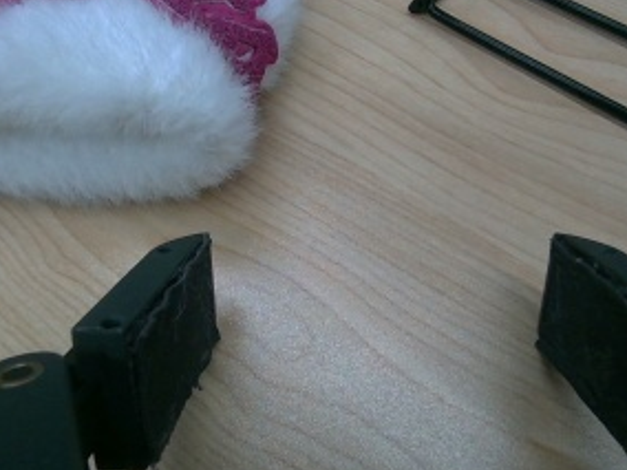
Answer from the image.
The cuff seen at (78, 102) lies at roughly 11cm from the camera.
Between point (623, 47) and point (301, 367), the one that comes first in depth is point (301, 367).
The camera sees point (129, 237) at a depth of 12cm.
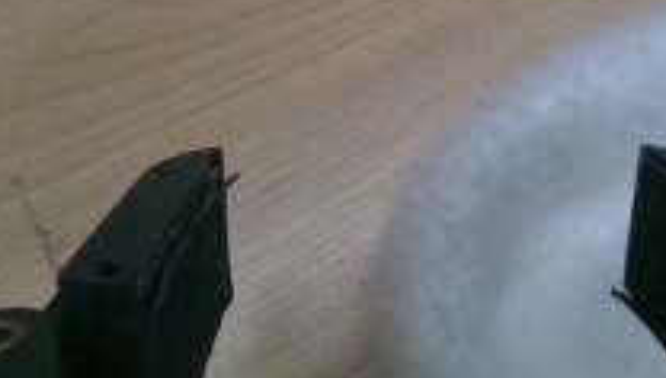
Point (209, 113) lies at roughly 17cm from the camera.
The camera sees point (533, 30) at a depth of 18cm.
